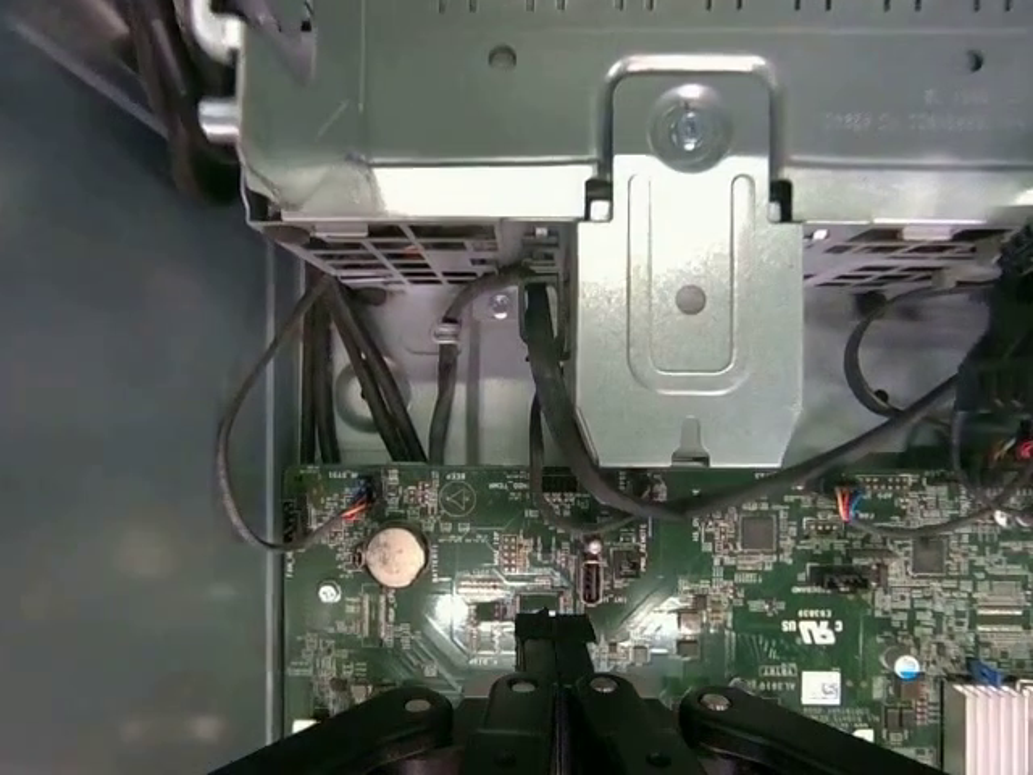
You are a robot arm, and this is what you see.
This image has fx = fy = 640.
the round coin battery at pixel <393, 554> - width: 2.1 cm
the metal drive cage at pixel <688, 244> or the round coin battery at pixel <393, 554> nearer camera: the metal drive cage
